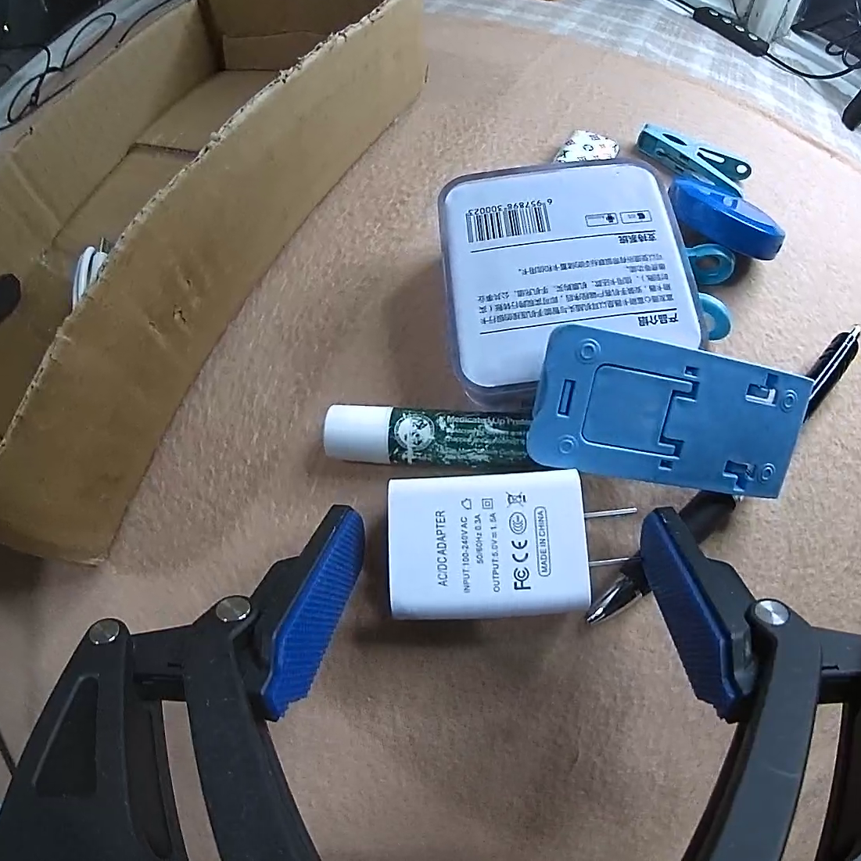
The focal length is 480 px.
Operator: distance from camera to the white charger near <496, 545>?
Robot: 10.6 centimeters
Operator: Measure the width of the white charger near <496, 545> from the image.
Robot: 4.6 centimeters
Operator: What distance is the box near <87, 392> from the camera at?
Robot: 8.6 centimeters
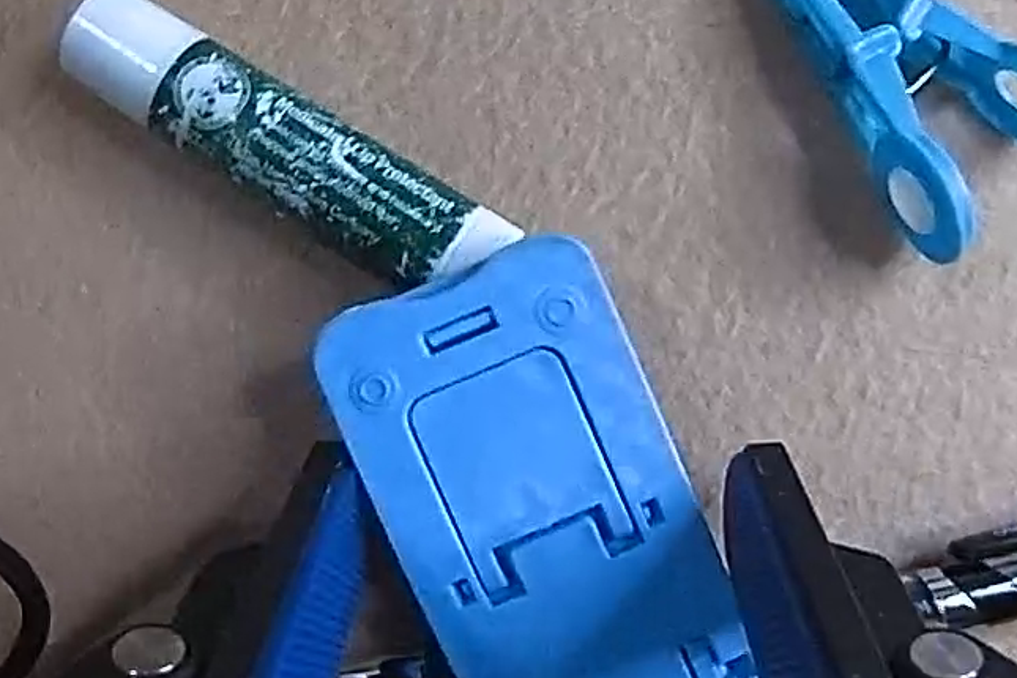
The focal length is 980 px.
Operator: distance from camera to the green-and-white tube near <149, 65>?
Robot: 12.2 centimeters
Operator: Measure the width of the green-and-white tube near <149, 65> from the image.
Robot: 1.4 centimeters
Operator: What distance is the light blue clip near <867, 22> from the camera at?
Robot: 13.8 centimeters
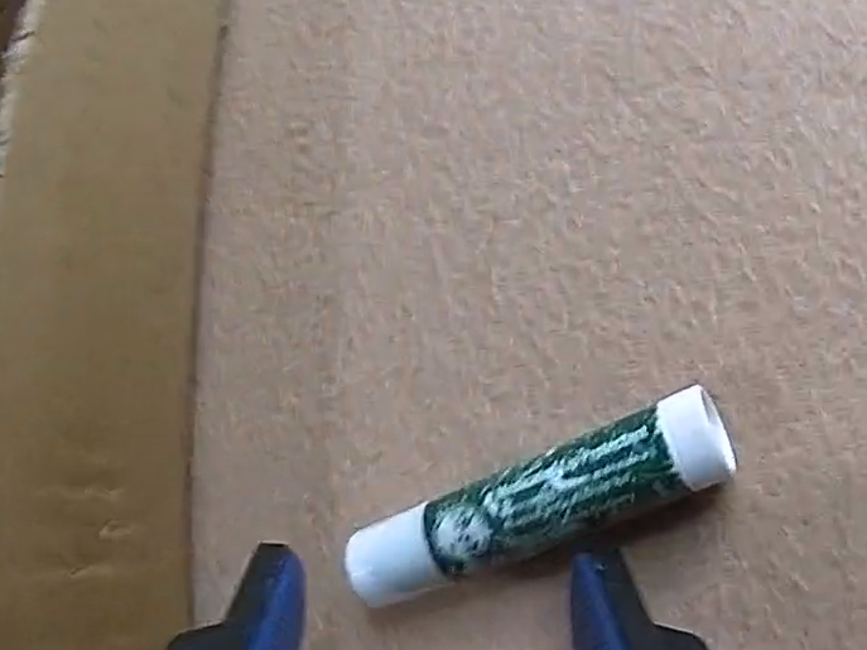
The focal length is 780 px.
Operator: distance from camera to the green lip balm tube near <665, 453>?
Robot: 11.2 centimeters
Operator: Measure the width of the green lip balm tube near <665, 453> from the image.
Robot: 1.5 centimeters
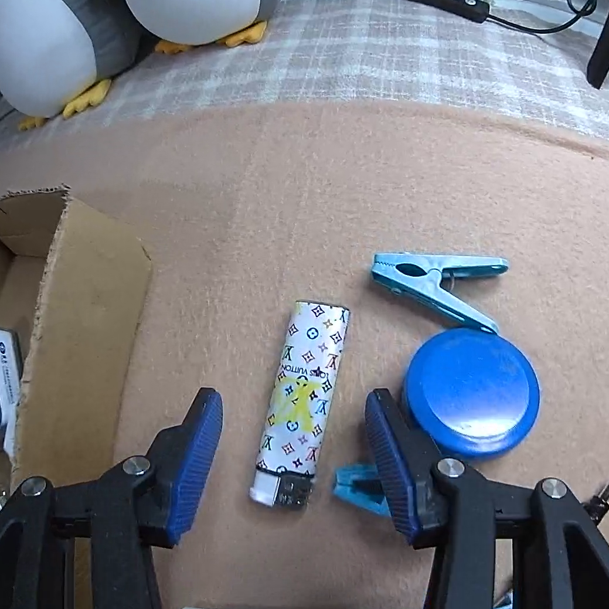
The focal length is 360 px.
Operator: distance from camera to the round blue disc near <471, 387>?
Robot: 10.5 centimeters
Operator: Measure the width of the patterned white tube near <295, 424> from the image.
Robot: 2.2 centimeters
